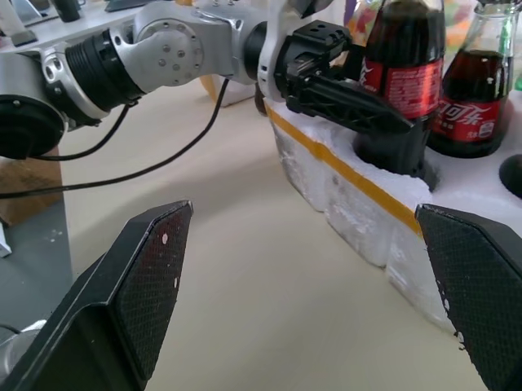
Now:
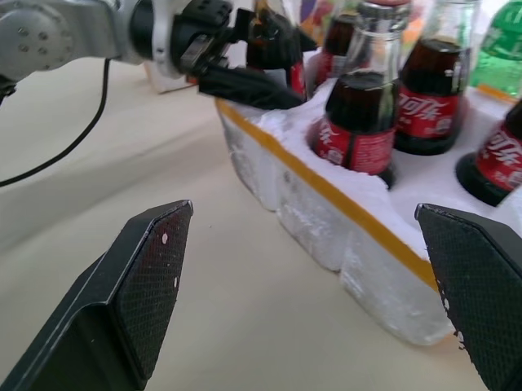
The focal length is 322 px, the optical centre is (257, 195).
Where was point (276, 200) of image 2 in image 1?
[325, 201]
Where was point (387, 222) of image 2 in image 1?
hidden
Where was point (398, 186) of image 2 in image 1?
[441, 187]
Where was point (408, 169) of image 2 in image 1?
[451, 171]
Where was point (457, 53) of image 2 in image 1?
[499, 61]
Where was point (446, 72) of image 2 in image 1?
[488, 79]
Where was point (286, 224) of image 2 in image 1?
[334, 223]
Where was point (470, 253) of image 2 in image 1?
on the gripper
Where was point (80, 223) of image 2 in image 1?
hidden
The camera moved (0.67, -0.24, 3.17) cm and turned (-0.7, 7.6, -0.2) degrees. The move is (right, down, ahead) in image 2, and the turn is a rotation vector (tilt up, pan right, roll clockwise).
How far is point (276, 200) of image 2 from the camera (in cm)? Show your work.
In image 1: (325, 201)
Lens distortion: small
Without the rotation = (325, 201) rotated by (0.7, -7.6, 0.2) degrees = (281, 197)
Disparity in x = 281 - 276 = 5 px, too small to triangulate
Estimated depth: about 28.1 cm
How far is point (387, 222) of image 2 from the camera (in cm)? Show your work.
In image 1: hidden, so can't triangulate
Estimated depth: about 16.7 cm
